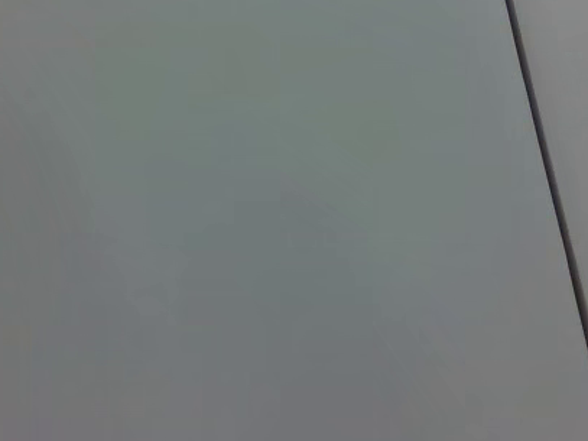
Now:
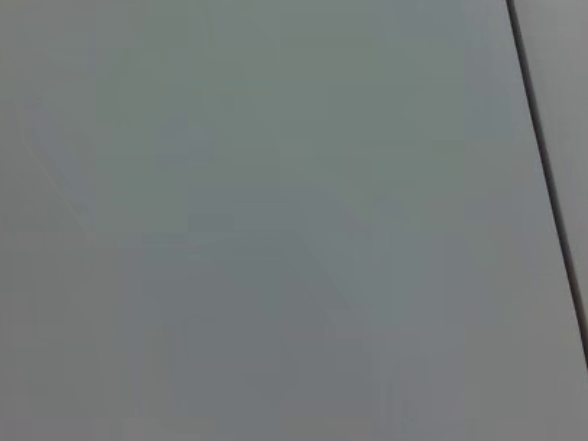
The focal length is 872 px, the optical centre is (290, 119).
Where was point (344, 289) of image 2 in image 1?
[351, 227]
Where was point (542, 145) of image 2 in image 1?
[530, 91]
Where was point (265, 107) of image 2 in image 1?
[272, 62]
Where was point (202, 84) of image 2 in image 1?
[214, 42]
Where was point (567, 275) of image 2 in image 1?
[554, 209]
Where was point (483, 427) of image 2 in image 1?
[480, 345]
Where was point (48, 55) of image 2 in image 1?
[69, 18]
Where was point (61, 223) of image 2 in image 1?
[89, 173]
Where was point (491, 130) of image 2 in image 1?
[483, 79]
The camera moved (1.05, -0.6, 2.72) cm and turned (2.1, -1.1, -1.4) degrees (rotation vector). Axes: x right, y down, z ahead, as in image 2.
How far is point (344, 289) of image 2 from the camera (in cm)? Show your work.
In image 1: (351, 227)
Lens distortion: small
With the camera's turn undone = (351, 227) rotated by (-2.1, 1.1, 1.4) degrees = (365, 261)
Disparity in y = 261 - 289 = -28 px
Pixels from centre = 261 - 119 = 142 px
Depth = (focal length * move down - pixels from centre * move ahead) / disparity = (872 * (-0.6) - 142 * 2.72) / (-28) = (-523.2 - 386.24) / (-28) = -909.44 / (-28) = 32.5 cm
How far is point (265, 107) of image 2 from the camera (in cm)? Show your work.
In image 1: (272, 62)
Lens distortion: small
With the camera's turn undone = (272, 62) rotated by (-2.1, 1.1, 1.4) degrees = (290, 94)
Disparity in x = 290 - 265 = 25 px
Pixels from centre = 290 - 290 = 0 px
Depth = (focal length * move right - pixels from centre * move ahead) / disparity = (872 * 1.05 - 0 * 2.72) / 25 = (915.6 - 0) / 25 = 915.6 / 25 = 36.6 cm
